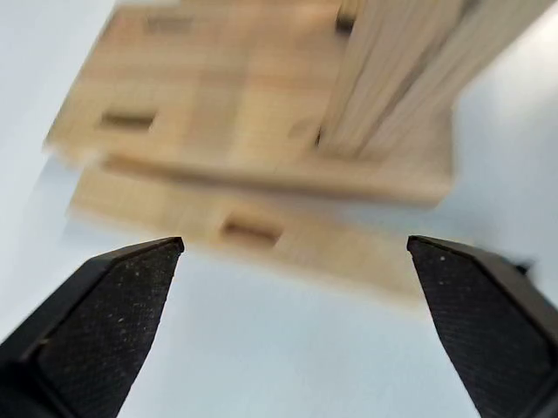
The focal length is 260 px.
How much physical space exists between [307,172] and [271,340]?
9.0 centimetres

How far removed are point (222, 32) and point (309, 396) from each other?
225 mm

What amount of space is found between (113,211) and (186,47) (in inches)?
4.70

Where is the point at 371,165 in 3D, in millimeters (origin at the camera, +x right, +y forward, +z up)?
(45, 140, 32)

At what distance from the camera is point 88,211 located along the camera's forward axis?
16.4 cm

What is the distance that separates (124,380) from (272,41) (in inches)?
7.65

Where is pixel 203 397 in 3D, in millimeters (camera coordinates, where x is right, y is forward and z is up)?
(-40, 128, -83)

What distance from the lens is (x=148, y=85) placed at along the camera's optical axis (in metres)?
0.173

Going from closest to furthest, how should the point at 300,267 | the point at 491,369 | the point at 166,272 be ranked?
the point at 491,369 → the point at 166,272 → the point at 300,267

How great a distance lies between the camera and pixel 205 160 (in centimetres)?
15.2

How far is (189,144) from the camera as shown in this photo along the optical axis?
0.156 metres

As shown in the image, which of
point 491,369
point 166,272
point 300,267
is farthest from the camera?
point 300,267

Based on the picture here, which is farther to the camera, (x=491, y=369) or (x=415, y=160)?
(x=415, y=160)

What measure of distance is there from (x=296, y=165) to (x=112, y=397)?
4.71 inches

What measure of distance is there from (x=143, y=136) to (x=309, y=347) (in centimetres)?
15.5

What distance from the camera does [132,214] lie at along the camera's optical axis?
15.7 cm

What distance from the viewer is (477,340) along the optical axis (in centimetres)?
6.4

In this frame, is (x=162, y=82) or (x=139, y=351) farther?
(x=162, y=82)

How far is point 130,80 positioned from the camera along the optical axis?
17.7cm

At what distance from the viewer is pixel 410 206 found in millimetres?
146

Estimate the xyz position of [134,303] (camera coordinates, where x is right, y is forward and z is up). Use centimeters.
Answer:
(-4.1, 7.2, -2.1)

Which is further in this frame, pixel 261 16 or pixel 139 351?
pixel 261 16

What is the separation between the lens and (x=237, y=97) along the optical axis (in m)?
0.161
